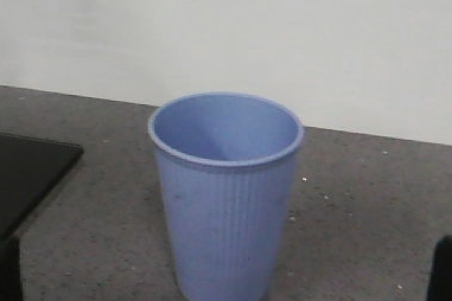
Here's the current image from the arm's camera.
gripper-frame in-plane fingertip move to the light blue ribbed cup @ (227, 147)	1 mm to the left, 67 mm down.
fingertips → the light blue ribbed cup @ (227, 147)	236 mm.
